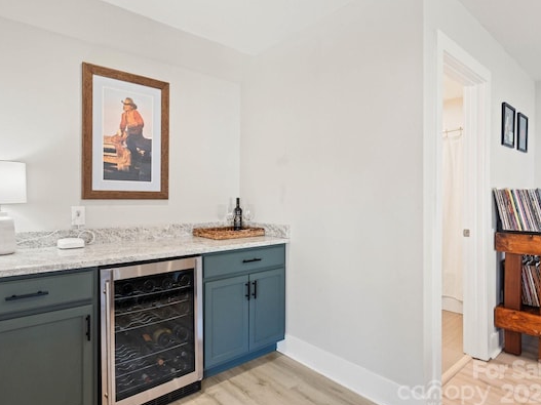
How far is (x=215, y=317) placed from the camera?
2.22m

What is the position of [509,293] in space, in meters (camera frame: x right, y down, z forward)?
(1.91, 0.73, 2.80)

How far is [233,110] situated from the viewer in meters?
3.15

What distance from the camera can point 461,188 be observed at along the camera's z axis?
3795 mm

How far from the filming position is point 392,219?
202 centimetres

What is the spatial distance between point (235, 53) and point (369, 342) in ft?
8.02

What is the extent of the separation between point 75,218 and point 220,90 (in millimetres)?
1673

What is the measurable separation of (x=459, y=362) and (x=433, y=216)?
1383 millimetres

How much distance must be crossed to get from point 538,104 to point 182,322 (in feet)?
14.0

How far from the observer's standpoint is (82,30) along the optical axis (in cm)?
209

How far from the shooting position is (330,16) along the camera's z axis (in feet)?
7.74

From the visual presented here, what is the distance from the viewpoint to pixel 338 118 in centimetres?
230

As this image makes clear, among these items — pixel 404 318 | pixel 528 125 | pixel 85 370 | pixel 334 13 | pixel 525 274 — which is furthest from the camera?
pixel 528 125

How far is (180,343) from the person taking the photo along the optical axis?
207 cm

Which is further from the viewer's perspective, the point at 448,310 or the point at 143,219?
the point at 448,310

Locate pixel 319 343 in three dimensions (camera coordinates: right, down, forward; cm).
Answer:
(35, 102, 242)

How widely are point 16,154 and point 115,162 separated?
597 millimetres

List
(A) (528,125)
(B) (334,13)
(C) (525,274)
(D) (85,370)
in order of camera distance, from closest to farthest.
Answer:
(D) (85,370), (B) (334,13), (C) (525,274), (A) (528,125)

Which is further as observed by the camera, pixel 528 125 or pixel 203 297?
pixel 528 125

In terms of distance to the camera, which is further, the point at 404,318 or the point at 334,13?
the point at 334,13

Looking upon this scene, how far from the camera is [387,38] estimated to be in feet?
6.71

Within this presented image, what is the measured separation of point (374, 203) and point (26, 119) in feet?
7.37

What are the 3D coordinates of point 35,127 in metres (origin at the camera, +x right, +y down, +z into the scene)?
(-1.51, -0.48, 2.04)
